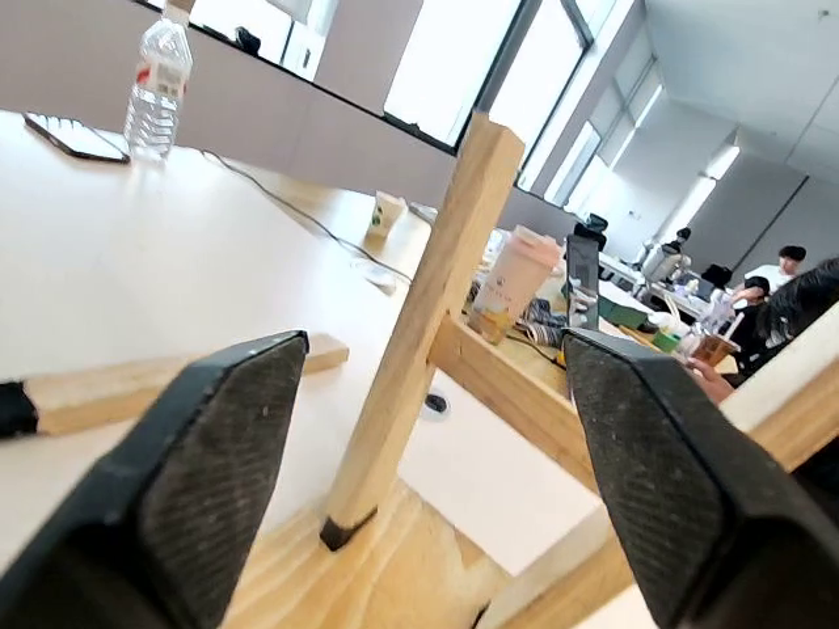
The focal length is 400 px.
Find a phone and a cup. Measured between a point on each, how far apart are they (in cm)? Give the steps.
Phone: pixel (78, 134), depth ~ 59.1 cm
Cup: pixel (517, 283), depth ~ 58.4 cm
Gap across the image ~ 69.4 cm
Depth gap = 59.1 - 58.4 = 0.7 cm
Distance = sqrt(gap across the image**2 + depth gap**2) = sqrt(69.4**2 + 0.7**2) = 69.4 cm
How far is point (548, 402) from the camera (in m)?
0.176
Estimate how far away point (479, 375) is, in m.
0.188
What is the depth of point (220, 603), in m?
0.067
